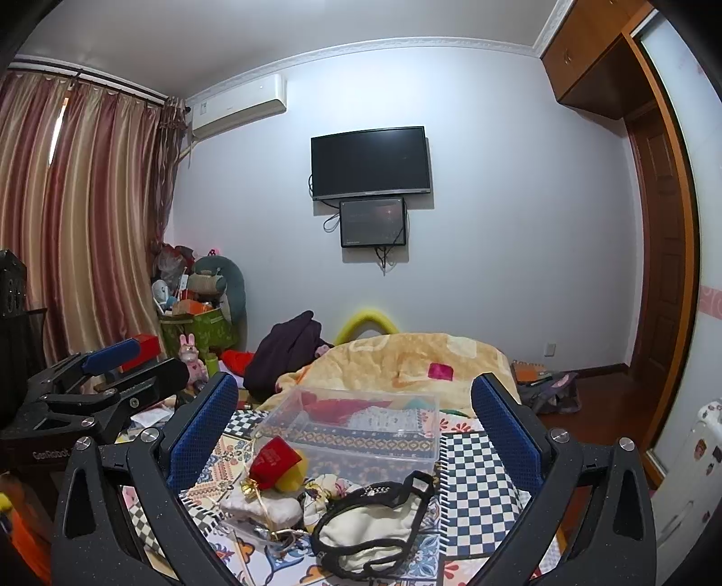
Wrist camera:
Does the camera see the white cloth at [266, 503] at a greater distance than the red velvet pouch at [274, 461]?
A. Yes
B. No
B. No
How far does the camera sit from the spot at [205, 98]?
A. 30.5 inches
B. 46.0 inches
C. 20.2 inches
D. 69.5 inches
D. 69.5 inches
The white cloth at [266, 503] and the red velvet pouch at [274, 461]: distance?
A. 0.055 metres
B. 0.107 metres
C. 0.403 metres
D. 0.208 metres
A. 0.055 metres
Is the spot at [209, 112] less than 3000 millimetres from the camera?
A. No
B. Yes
B. Yes
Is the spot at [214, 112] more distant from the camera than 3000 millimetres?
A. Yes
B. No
B. No
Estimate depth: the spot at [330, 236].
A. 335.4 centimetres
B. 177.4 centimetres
B. 177.4 centimetres
